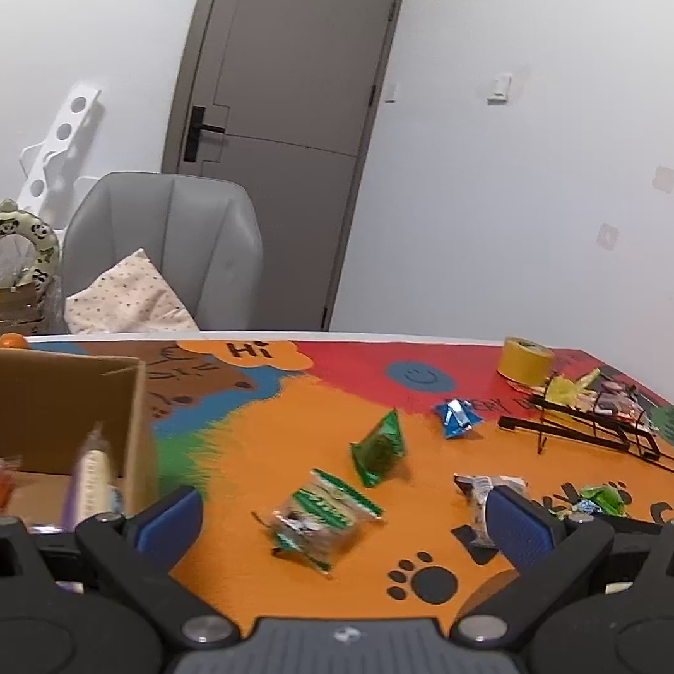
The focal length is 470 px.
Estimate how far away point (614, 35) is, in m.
0.790
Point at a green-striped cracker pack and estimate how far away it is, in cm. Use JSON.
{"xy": [325, 517], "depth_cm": 30.9}
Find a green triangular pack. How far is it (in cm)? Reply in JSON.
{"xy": [380, 449], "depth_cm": 38.6}
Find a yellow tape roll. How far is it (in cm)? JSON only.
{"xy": [526, 359], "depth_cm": 64.9}
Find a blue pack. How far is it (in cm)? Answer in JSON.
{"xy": [456, 416], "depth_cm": 48.3}
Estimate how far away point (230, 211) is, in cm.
102.6
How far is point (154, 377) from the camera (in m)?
0.469
